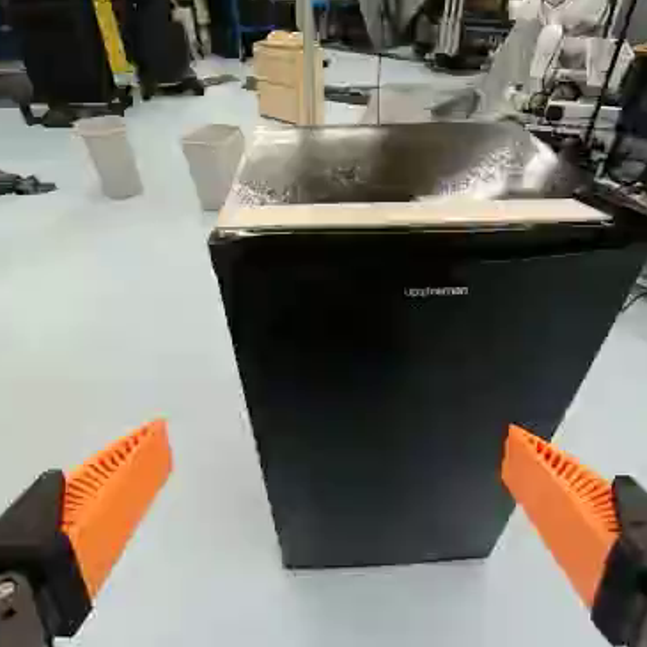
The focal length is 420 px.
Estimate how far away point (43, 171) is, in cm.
294.7
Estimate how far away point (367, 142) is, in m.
0.663
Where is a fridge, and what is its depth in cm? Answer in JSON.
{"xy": [385, 396], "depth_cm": 57.7}
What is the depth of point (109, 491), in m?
0.132
